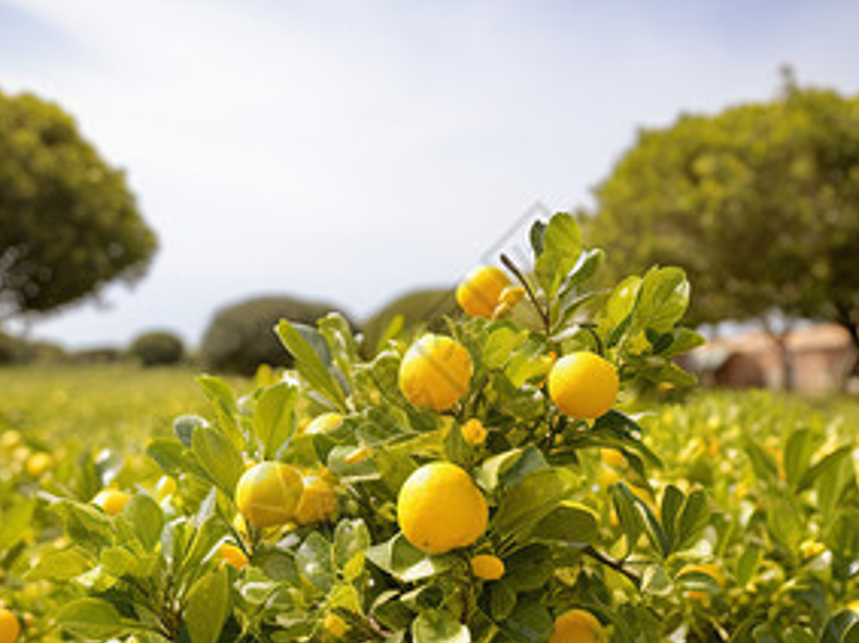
Query: Give an estimate of the distance between the green leaf located at (207, 617) and the yellow citrus fruit located at (441, 508). Use inches. Use a full sentence.
Result: Between the green leaf located at (207, 617) and the yellow citrus fruit located at (441, 508), the distance is 6.0 inches.
Query: How wide do my fingers need to spread to hold the yellow citrus fruit located at (441, 508) (inches)? Use a full sentence.
Result: A grasp on the yellow citrus fruit located at (441, 508) requires a jaw opening of about 1.9 inches.
Query: Camera distance of the yellow citrus fruit located at (441, 508) (inches)? Use a full sentence.
Result: As far as I can tell, the yellow citrus fruit located at (441, 508) is 17.9 inches from the camera.
Query: From the camera, how far is the green leaf located at (207, 617) (inches)? Use a full sentence.
Result: In this image, the depth of the green leaf located at (207, 617) is roughly 19.2 inches.
